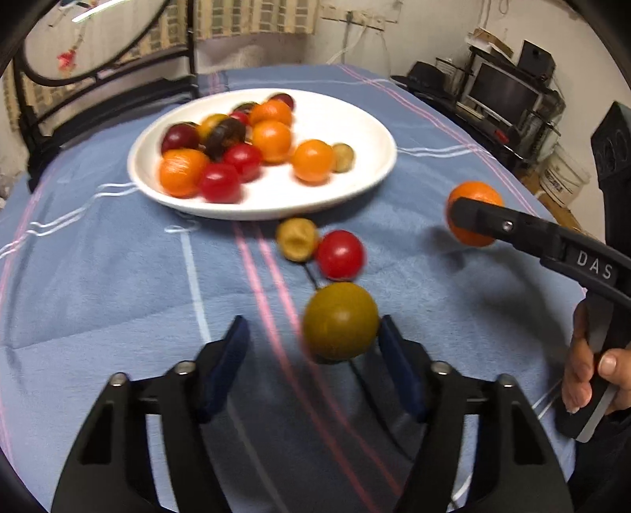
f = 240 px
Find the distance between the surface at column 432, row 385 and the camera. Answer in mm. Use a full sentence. In this image, the depth of the surface at column 432, row 385 is roughly 68 millimeters.
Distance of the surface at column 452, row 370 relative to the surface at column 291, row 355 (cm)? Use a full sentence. The estimated distance from the surface at column 452, row 370 to the surface at column 291, row 355 is 8.1 centimeters.
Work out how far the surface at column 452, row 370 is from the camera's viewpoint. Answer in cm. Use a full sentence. The camera is separated from the surface at column 452, row 370 by 7.0 centimeters.
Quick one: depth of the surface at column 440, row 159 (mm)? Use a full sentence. Relative to the camera, the surface at column 440, row 159 sits at a depth of 264 millimeters.
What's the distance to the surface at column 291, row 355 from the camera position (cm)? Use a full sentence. The range from the camera to the surface at column 291, row 355 is 12.1 centimeters.
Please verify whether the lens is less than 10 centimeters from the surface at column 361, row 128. no
